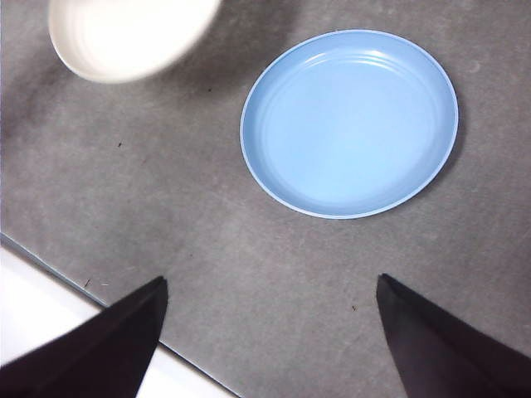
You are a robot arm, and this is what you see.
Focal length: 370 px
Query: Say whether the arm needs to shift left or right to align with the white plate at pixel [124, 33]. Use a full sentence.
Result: The side of the gripper that the white plate at pixel [124, 33] is on is the left.
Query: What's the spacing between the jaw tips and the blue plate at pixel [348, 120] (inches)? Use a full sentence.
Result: The separation between the fingertips and the blue plate at pixel [348, 120] measures 11.0 inches.
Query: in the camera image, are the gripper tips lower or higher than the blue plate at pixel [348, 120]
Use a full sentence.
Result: In the camera image, the gripper tips appear lower than the blue plate at pixel [348, 120].
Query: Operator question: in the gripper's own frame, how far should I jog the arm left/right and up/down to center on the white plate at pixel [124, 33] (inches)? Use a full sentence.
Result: In the gripper's frame, pointing the fingers straight at the white plate at pixel [124, 33] calls for a shift of 6.8 inches left and 3.6 inches up.
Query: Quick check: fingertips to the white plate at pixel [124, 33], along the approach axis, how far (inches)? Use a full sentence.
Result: Along the tool axis, the white plate at pixel [124, 33] sits beyond the tool tip by 14.9 inches.
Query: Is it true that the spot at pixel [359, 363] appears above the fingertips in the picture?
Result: No.
